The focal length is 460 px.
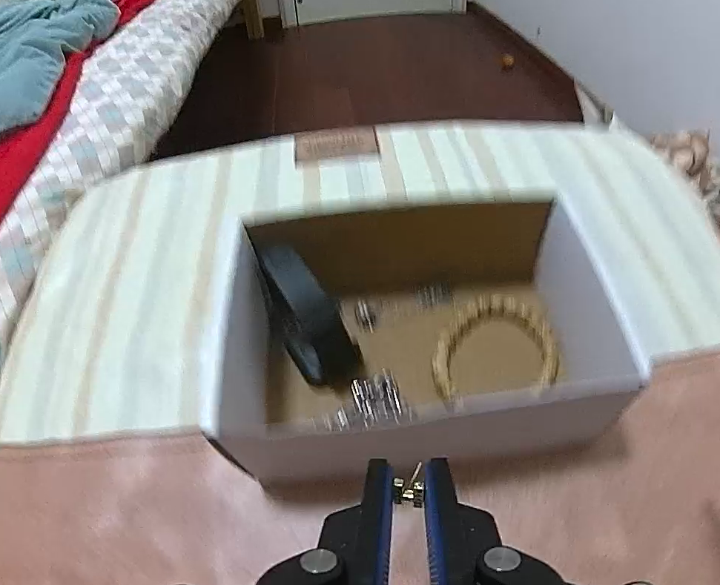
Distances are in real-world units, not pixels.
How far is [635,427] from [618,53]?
1.29 meters

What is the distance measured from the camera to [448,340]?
256mm

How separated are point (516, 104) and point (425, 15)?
3.561ft

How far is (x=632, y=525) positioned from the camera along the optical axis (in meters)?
0.18

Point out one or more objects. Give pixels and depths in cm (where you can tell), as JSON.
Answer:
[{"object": "pink desk", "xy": [126, 517], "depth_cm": 20.7}, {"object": "tiny gold earring", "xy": [406, 491]}, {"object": "white box", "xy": [423, 436], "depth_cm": 17.5}]

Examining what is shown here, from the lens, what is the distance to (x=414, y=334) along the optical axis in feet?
0.87

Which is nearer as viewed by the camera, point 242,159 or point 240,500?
point 240,500

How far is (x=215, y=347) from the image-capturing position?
18.6 cm

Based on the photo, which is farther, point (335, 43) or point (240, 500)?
point (335, 43)

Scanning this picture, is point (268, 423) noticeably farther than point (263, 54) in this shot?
No

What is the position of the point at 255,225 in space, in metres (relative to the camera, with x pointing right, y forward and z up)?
(-0.056, 0.239, 0.037)

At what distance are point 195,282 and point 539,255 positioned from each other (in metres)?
0.23

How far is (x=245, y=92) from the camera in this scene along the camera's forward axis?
5.048 ft

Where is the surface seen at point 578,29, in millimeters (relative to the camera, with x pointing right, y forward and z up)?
(690, 1214, 916)

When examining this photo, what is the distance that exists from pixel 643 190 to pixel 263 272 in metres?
0.32

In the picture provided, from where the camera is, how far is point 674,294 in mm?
271

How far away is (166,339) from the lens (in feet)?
0.93

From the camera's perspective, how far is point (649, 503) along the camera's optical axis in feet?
0.61
